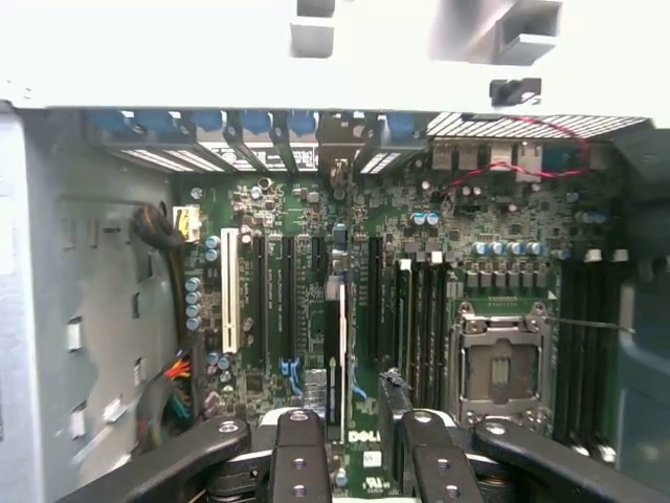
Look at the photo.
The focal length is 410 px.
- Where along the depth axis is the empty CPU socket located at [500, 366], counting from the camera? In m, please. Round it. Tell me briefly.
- Roughly 0.31 m from the viewpoint.
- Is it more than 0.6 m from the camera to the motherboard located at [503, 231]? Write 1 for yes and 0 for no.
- 0
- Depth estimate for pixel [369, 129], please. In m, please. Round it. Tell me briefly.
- Approximately 0.18 m.
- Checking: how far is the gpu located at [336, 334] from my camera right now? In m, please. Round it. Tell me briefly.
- Close to 0.22 m.
